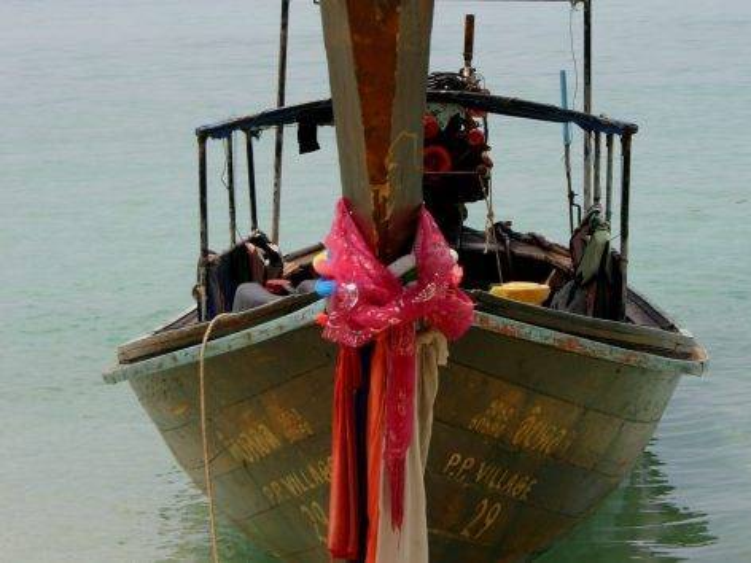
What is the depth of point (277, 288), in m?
12.204
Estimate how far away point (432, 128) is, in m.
13.276
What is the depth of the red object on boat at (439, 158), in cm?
1362.4
